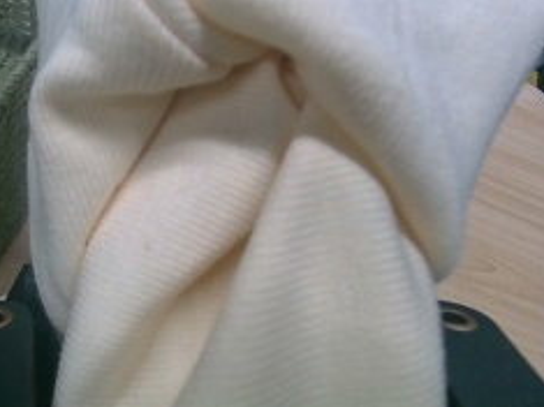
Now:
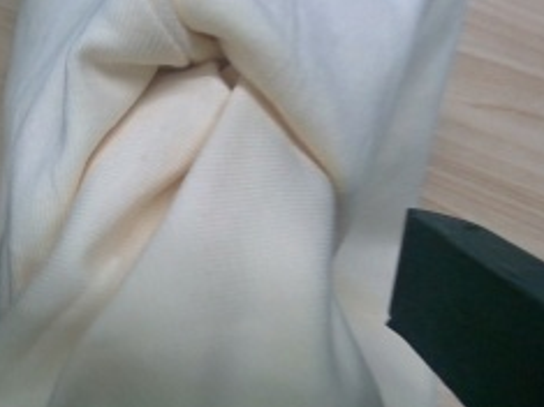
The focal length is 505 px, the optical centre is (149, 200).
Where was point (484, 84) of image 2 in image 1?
hidden
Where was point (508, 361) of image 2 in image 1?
on the gripper
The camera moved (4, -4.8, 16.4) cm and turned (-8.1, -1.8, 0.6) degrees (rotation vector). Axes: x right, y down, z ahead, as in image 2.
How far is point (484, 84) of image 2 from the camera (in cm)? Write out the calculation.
Same point in image 1: hidden, so can't triangulate
Depth ≈ 18.5 cm
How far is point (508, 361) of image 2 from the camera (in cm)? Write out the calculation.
Same point in image 1: it moves with the camera, so can't triangulate
Depth ≈ 6.8 cm
